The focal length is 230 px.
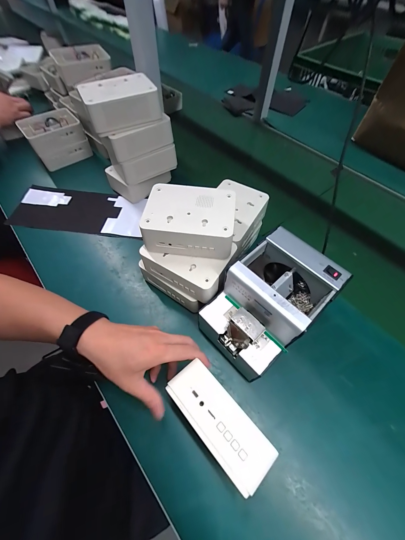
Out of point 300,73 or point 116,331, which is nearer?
point 116,331

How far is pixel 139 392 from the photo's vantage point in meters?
0.289

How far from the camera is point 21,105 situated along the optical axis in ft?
2.254

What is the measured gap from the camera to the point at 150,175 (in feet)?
1.817

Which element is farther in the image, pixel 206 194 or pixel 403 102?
pixel 403 102

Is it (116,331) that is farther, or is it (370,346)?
(370,346)

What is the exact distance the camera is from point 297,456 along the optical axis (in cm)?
32.3

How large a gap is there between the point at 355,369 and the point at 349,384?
0.090 ft

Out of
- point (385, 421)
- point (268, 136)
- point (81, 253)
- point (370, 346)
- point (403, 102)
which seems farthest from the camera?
point (268, 136)

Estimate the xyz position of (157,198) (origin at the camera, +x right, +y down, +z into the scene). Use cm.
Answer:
(-7.2, -11.5, 36.2)

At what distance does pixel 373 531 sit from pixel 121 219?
0.675 m

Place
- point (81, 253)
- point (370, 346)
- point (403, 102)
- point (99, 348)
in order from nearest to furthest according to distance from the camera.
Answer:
point (99, 348) < point (370, 346) < point (81, 253) < point (403, 102)

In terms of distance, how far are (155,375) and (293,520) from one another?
0.252 m

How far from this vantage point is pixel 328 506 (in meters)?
0.296

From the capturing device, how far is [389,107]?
25.92 inches

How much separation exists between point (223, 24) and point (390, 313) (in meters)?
2.762

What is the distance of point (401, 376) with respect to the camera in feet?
1.125

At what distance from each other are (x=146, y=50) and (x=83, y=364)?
545mm

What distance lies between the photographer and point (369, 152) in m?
0.725

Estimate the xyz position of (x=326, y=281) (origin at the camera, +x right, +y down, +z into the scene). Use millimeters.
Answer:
(167, 16, 306)

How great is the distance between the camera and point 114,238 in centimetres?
53.2

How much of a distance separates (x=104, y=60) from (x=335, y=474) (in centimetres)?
103.2

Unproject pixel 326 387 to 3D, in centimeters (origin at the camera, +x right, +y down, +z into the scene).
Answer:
(20.0, 18.9, 36.5)
